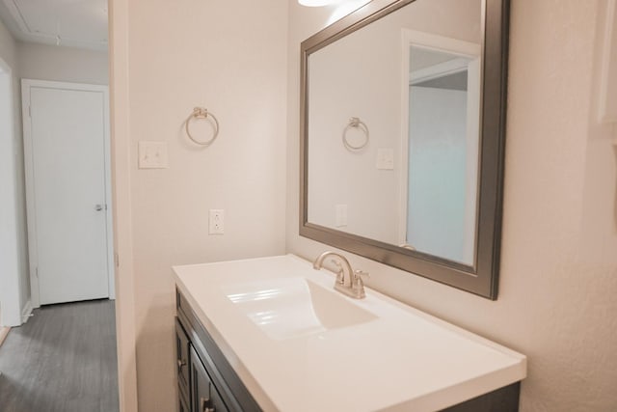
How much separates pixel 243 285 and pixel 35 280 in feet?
10.7

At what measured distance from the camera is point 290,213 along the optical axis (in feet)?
6.36

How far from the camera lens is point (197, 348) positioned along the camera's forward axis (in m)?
1.29

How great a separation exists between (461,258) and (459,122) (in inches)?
13.5

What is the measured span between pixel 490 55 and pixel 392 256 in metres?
0.62

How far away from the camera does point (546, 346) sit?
0.83 m

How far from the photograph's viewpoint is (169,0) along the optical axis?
1.66 metres

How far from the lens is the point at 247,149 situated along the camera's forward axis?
6.09ft

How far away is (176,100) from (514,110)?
132cm

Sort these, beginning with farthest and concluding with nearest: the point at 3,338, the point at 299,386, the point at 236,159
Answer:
the point at 3,338 > the point at 236,159 > the point at 299,386

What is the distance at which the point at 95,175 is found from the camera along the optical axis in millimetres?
3857

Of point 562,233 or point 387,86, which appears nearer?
point 562,233

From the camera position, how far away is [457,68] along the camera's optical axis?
102 centimetres

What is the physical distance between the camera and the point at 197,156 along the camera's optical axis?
5.76 ft

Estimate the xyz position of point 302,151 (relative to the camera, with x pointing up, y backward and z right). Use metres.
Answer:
(0.24, -1.80, -0.03)

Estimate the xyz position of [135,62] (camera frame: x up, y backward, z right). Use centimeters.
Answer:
(58, -162, -70)

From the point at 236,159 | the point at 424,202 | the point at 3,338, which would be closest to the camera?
the point at 424,202

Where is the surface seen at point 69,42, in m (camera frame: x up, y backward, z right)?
(1.47, -3.61, -2.16)

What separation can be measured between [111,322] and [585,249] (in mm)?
3555

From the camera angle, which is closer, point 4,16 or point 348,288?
point 348,288

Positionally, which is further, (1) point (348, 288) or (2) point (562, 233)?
(1) point (348, 288)

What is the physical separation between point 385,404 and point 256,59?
1591mm

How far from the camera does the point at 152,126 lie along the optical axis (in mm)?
1664
